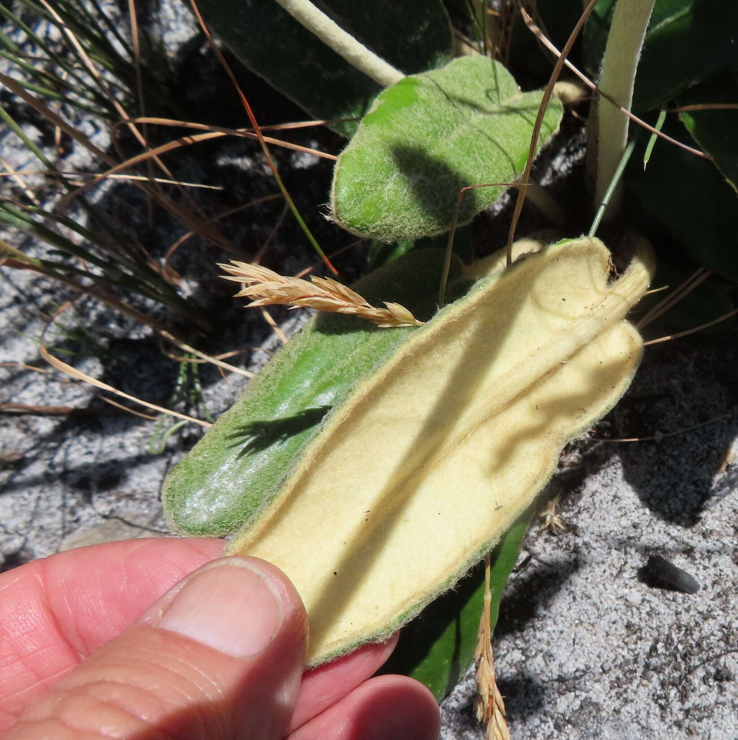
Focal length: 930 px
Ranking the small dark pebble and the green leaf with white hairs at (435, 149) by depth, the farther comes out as the small dark pebble.
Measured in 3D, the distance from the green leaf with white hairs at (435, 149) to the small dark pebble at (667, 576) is 8.3cm.
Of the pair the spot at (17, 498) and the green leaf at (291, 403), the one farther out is the spot at (17, 498).
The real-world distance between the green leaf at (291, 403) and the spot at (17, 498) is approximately 7.6cm.
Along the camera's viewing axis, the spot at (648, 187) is 14.3cm out.
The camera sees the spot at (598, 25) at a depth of 13.9cm.
